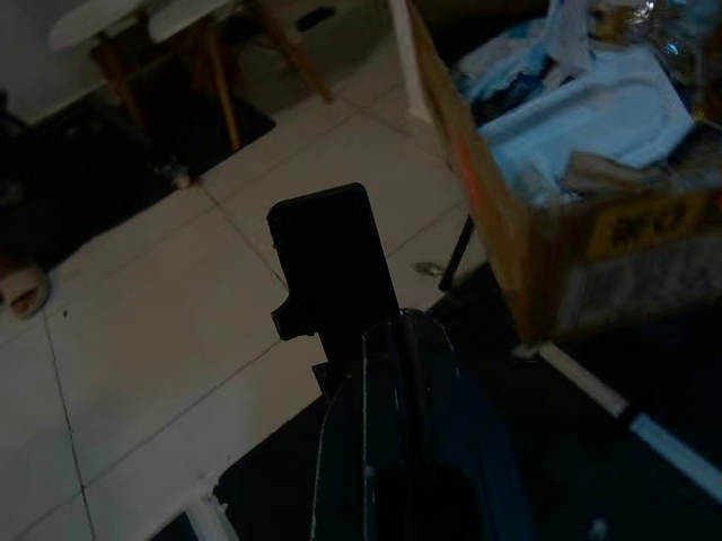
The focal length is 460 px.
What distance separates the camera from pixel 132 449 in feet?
3.30

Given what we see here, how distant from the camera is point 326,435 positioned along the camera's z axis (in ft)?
0.23

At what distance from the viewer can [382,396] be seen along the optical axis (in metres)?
0.08

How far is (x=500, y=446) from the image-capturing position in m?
0.07

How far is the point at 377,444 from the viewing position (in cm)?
7.0

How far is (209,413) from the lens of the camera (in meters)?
1.03

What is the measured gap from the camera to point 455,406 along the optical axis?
70 millimetres

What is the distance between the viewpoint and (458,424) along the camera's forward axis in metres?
0.07

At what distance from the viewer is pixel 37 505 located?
3.176 feet
